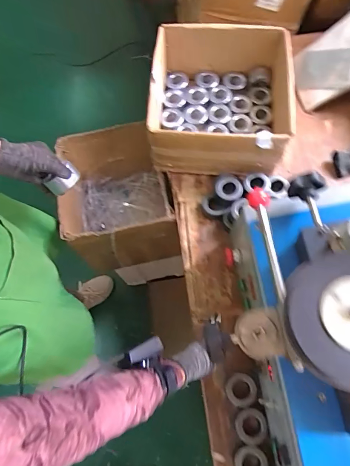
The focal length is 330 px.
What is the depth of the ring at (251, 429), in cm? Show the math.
Endpoints: (251, 408), (251, 445)
Physical size ≈ 7.3 cm
Size in the image = 445 - 408 = 37 px
Depth = focal length × physical size / size in the image = 330 × 7.3 / 37 = 65.1 cm
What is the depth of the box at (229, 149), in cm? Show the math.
Endpoints: (220, 24), (220, 174)
Physical size ≈ 37.4 cm
Size in the image = 174 - 24 = 150 px
Depth = focal length × physical size / size in the image = 330 × 37.4 / 150 = 82.3 cm
